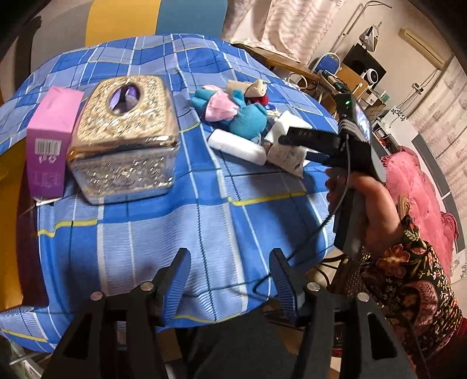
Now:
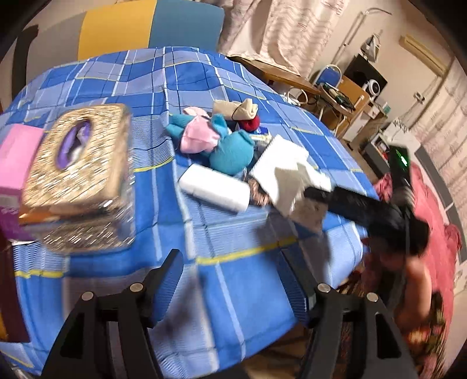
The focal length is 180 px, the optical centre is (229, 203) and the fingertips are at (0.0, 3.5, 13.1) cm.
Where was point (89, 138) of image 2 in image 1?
[140, 95]
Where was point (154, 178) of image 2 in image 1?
[183, 139]
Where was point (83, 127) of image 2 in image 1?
[128, 89]
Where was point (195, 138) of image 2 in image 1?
[219, 108]
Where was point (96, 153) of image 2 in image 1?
[151, 105]
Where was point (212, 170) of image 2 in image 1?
[233, 134]
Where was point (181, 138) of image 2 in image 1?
[205, 108]
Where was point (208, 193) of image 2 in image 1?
[234, 149]
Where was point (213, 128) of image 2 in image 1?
[233, 101]
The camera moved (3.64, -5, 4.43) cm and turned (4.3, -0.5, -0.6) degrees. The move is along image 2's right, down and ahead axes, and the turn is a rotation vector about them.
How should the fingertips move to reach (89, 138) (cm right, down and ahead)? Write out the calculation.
Match in image 1: (140, 95)
Lens distortion: too large to triangulate
Estimated depth ≈ 12.6 cm
Right of the camera ≈ -13.6 cm
Down from the camera ≈ -6.3 cm
Offset = (right, down, depth) - fingertips = (-13.6, -6.3, 12.6) - (0.0, 3.5, 13.1) = (-13.6, -9.8, -0.5) cm
Between the fingers? no
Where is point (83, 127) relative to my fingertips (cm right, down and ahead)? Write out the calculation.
Match in image 1: (128, 89)
Lens distortion: too large to triangulate
Estimated depth ≈ 13.1 cm
Right of the camera ≈ -15.5 cm
Down from the camera ≈ -8.1 cm
Offset = (right, down, depth) - fingertips = (-15.5, -8.1, 13.1) - (0.0, 3.5, 13.1) = (-15.5, -11.6, 0.0) cm
Between the fingers? no
